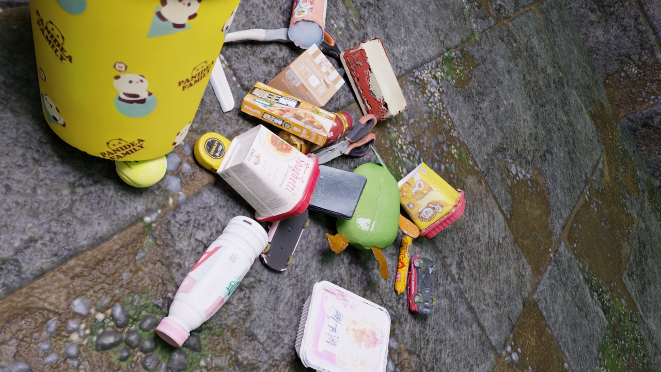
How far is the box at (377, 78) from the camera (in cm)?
101.6
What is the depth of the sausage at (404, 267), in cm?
96.5
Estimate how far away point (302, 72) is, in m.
0.853
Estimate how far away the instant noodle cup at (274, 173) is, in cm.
73.9
